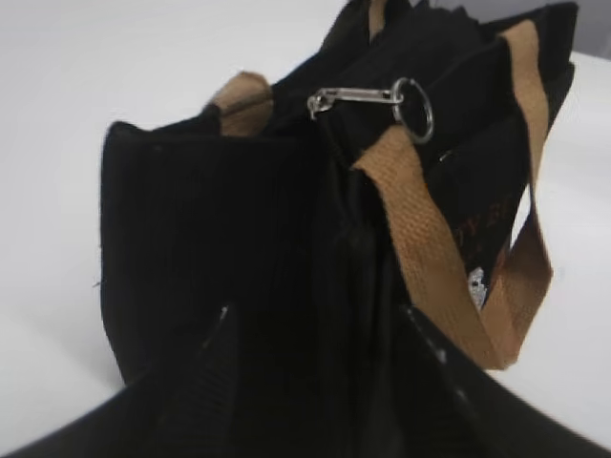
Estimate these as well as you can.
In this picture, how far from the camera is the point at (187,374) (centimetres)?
8.4cm

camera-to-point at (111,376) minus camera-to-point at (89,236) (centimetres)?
-6.5cm

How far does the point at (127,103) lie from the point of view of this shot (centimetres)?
42.6cm

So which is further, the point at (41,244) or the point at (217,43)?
the point at (217,43)

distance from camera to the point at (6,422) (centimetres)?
24.5cm

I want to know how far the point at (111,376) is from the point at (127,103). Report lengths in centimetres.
25.7cm

